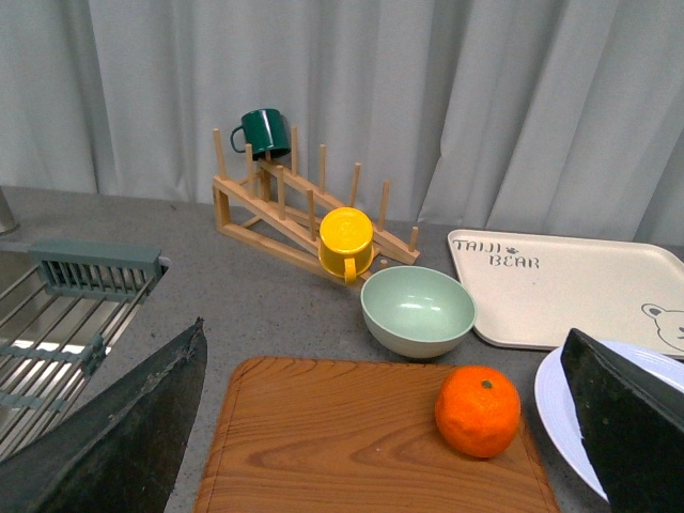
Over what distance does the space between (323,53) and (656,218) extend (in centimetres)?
65.9

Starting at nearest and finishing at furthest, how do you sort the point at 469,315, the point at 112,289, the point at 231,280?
the point at 469,315 < the point at 231,280 < the point at 112,289

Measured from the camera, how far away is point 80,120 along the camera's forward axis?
748 millimetres

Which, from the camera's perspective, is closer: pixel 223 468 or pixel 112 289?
pixel 223 468

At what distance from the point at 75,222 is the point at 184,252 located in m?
0.224

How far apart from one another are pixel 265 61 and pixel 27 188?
543 mm

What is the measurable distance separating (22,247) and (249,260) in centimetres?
35.9

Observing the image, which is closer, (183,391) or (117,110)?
(183,391)

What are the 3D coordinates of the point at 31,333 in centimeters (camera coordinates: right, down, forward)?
(-43.1, 9.9, 58.6)

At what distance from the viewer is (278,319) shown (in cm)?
54.8

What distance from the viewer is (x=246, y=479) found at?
361mm

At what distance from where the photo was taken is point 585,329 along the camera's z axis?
56.5 centimetres

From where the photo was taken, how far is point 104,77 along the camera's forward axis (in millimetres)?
678

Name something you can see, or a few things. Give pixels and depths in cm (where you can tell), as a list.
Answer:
- orange (478, 410): 36.0 cm
- sink grate (53, 321)

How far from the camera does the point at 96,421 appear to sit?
0.222ft

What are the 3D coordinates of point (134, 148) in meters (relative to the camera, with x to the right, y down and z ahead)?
(-0.371, -0.205, 0.758)

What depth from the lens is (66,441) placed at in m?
0.064

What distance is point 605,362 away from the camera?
0.277 feet
